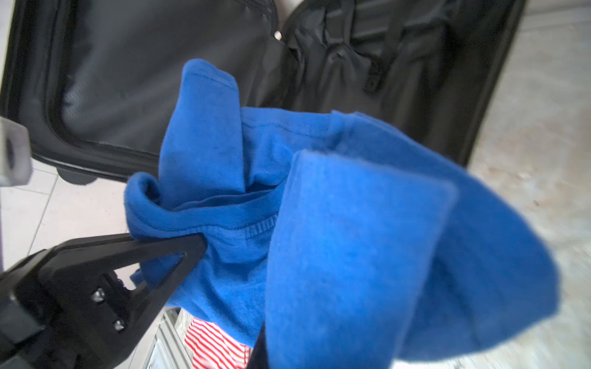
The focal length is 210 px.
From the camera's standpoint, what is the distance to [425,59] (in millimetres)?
283

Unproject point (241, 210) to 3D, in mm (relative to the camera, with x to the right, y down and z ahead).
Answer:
(-31, 8, 146)

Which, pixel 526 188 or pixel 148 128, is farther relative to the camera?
pixel 148 128

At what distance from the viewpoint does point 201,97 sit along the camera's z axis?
0.512 feet

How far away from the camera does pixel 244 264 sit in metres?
0.15

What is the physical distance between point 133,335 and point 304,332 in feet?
0.43

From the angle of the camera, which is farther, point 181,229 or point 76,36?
point 76,36

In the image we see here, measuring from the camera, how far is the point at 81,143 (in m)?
0.34

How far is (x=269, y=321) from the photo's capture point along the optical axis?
76 mm

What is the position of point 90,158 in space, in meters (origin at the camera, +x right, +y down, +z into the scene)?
(-0.322, -0.063, 0.343)

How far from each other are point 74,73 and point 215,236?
1.284 ft

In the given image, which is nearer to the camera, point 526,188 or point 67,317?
point 67,317

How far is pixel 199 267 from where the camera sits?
15.5 centimetres

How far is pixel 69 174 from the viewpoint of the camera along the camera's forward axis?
0.36m

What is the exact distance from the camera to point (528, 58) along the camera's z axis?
0.806 feet

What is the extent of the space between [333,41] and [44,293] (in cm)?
45.6

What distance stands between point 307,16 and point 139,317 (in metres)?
0.47

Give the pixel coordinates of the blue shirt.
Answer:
(351, 239)
